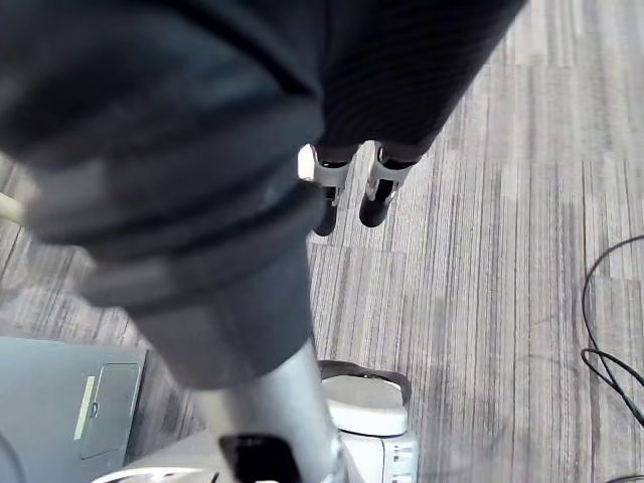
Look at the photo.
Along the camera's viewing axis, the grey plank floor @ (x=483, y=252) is 0.588 meters out.
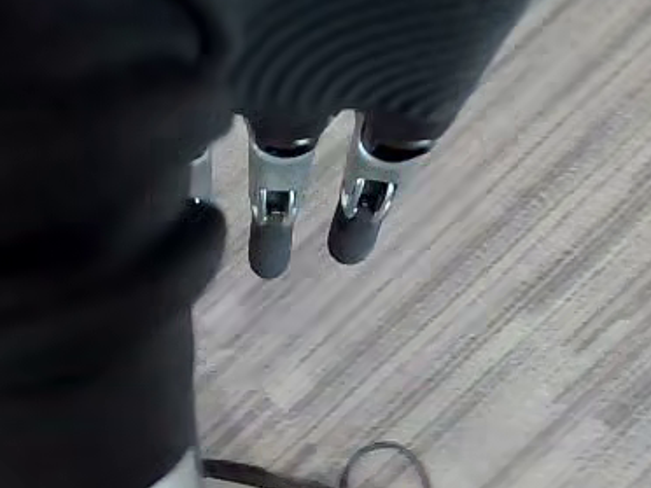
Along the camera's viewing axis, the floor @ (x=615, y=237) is 0.644 meters out.
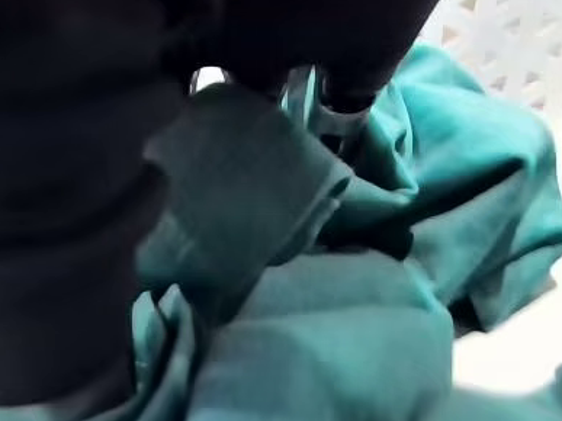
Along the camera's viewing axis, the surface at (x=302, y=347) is 0.082 meters out.
